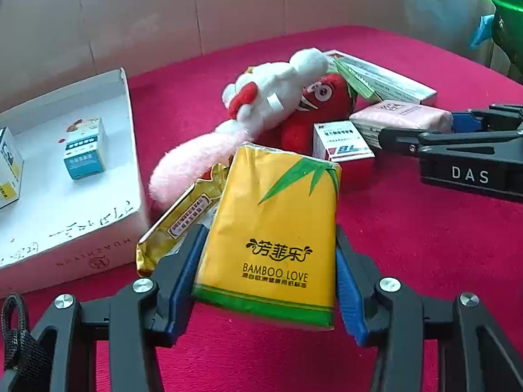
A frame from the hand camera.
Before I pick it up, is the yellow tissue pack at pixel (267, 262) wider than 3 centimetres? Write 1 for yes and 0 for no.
1
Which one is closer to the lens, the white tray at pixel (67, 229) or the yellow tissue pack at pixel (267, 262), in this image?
The yellow tissue pack.
